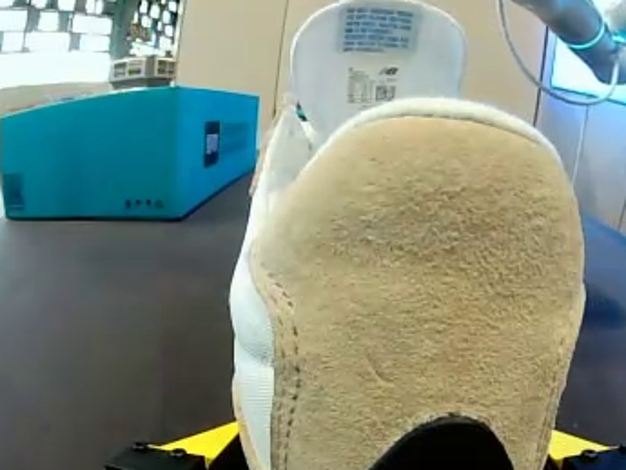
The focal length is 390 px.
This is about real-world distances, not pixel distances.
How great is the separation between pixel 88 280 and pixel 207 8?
8.964 feet

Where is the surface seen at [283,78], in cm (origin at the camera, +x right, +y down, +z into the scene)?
(-21.8, -100.4, 233.8)

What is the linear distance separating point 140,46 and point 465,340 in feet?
17.587

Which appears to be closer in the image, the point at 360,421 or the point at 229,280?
the point at 360,421

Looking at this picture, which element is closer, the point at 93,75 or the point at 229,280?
the point at 229,280

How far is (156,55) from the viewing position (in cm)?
386.5

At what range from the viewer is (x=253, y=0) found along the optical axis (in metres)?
2.242

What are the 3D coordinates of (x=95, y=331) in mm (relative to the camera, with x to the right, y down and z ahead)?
(-134, 52, 200)

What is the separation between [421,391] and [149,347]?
0.574 feet

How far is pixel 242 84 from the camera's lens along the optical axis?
7.985 feet

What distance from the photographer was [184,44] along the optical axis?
2467mm

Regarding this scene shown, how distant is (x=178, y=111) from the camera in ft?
1.189

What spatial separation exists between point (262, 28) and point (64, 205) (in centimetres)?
230.2

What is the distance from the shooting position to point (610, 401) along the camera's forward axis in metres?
0.142

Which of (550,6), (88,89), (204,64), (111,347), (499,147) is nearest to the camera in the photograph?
(499,147)

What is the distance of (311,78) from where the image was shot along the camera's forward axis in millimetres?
138

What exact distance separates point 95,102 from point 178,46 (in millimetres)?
2590

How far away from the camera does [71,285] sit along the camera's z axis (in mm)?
251

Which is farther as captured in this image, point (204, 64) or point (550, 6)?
point (204, 64)

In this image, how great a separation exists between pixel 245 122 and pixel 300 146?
53.0cm

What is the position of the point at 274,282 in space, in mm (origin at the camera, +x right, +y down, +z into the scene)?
(-7, 8, 64)

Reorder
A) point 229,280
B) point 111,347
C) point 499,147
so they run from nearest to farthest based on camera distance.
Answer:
1. point 499,147
2. point 111,347
3. point 229,280

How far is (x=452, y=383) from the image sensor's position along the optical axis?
5.5cm
